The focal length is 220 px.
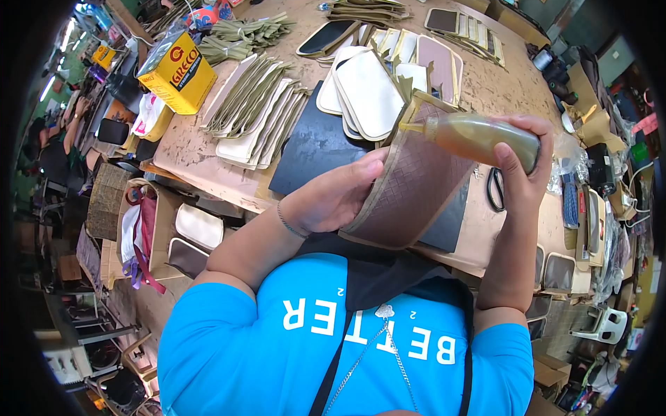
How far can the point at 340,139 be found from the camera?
436mm

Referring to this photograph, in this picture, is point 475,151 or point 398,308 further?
point 398,308

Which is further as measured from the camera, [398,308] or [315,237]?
[315,237]

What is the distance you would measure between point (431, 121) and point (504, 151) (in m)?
0.079

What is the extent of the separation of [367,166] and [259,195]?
1.053 ft

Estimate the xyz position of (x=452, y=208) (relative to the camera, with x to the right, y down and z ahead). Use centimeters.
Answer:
(24.7, 0.2, 39.6)

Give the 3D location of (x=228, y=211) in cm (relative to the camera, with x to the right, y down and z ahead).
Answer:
(-62.5, 2.1, 118.6)

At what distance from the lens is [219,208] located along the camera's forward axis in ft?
3.925

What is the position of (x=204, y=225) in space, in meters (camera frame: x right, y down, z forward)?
(-0.431, 0.059, 0.628)

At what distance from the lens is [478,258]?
0.401 meters

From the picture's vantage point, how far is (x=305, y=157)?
0.435m

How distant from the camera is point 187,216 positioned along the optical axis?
64.3 cm

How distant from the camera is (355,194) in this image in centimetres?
25.7

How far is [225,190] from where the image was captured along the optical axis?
1.542 ft

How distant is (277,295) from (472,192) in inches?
17.80

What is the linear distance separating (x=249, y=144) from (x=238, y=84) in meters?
0.164

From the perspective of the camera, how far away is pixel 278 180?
0.431 metres

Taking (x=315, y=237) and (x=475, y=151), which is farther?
(x=315, y=237)

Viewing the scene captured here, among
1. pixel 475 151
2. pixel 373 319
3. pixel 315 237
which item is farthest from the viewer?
pixel 315 237

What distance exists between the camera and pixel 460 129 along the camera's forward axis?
0.563 feet

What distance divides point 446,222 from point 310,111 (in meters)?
0.377

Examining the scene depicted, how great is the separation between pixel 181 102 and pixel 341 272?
1.985 ft

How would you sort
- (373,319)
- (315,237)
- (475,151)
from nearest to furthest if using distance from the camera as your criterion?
(475,151)
(373,319)
(315,237)
